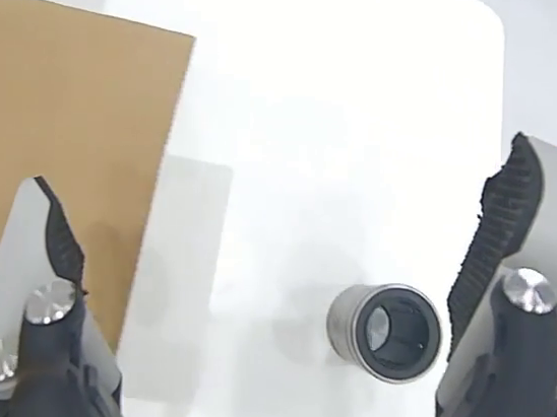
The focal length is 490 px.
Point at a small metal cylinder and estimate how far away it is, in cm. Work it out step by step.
Pixel: (367, 324)
Opposite edges: (383, 285), (383, 380)
Apparent size = 380 - 285 = 95 px
True size: about 4.9 cm
Depth = focal length * true size / apparent size = 490 * 4.9 / 95 = 25.3 cm
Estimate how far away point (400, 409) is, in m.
0.31
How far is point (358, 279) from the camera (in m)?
0.33
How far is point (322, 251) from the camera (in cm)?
33.4
